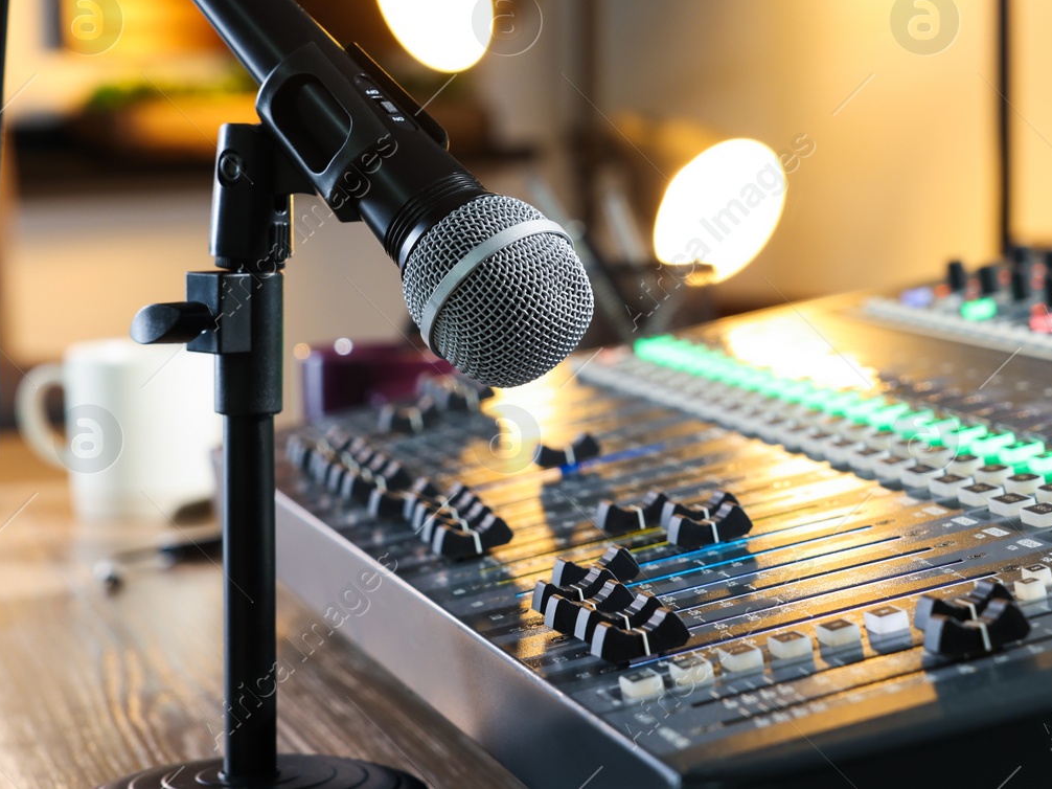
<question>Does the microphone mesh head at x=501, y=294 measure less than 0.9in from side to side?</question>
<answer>No.</answer>
